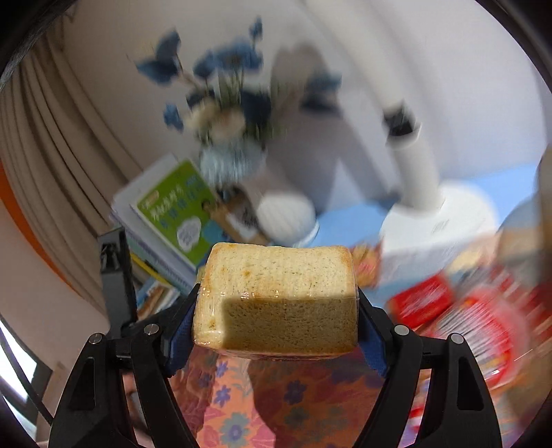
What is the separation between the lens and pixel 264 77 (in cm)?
26.2

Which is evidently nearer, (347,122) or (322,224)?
(347,122)

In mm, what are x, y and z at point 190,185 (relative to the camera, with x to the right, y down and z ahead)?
(-198, -104, 461)

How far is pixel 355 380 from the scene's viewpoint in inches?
5.52

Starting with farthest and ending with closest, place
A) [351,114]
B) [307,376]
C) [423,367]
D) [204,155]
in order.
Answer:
[204,155] → [351,114] → [307,376] → [423,367]

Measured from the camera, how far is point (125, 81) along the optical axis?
1.195 feet

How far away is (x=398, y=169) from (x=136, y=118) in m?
0.654

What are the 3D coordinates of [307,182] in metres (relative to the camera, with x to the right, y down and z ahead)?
(0.061, -0.087, 0.382)

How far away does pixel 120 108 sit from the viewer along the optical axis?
1.479 feet

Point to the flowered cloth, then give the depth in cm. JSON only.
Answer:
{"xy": [262, 407], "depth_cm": 16.4}

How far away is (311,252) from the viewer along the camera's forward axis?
0.100 metres

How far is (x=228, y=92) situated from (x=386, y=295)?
320 mm

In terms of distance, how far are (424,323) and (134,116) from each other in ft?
2.460

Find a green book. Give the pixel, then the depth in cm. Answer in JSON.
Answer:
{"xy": [176, 214], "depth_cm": 42.8}

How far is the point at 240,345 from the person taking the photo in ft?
0.261

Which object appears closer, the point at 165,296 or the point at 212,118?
the point at 212,118

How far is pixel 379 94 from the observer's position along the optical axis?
0.531 feet

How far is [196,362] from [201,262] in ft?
0.780

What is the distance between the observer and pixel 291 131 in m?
0.318
